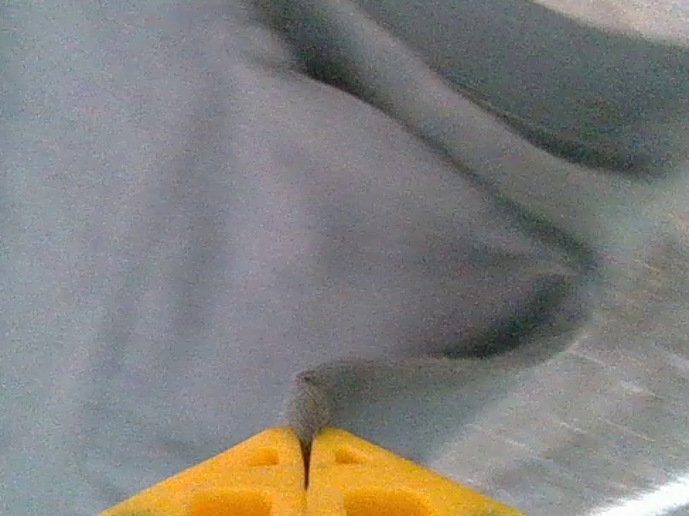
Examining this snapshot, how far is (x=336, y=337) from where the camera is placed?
17.2 centimetres

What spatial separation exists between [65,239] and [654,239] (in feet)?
0.63

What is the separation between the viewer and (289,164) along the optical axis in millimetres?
164

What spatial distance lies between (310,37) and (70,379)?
0.17m

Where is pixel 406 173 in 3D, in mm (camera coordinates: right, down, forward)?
(17, -23, 153)

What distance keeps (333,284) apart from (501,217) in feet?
0.17

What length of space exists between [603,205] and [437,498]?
0.09 meters

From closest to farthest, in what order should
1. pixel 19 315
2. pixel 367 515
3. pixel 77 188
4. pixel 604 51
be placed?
pixel 367 515 → pixel 604 51 → pixel 77 188 → pixel 19 315

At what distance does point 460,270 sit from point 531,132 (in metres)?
0.04

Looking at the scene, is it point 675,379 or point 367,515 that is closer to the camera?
point 367,515

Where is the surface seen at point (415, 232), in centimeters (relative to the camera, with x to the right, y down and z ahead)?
(1.9, -0.7, 15.6)

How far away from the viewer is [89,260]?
202mm

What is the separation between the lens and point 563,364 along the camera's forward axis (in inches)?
5.87

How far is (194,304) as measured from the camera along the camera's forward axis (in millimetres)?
189

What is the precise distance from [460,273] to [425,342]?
0.02 meters

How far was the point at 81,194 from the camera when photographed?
0.645ft

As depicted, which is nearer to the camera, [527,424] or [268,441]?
[268,441]

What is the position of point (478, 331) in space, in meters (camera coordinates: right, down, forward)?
(0.037, 0.020, 0.155)

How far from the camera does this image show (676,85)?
126 mm

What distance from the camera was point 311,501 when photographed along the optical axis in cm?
6.8

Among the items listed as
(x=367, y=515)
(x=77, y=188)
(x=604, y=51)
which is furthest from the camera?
(x=77, y=188)

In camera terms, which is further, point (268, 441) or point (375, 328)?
point (375, 328)

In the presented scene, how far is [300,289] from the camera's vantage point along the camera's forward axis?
0.566ft
